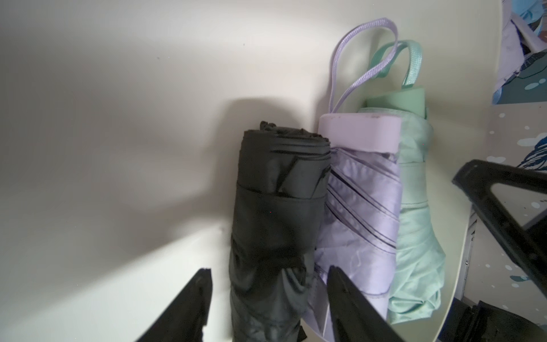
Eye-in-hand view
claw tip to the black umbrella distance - 2.0 in
